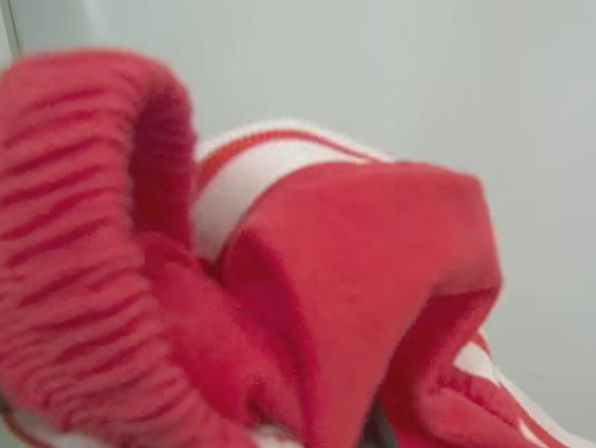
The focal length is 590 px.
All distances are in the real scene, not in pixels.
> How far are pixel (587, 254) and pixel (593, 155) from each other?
Best guess: 3.6 in.
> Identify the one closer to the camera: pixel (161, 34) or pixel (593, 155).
Pretty sure it's pixel (593, 155).
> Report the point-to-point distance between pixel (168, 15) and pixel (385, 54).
roughly 13.8 in
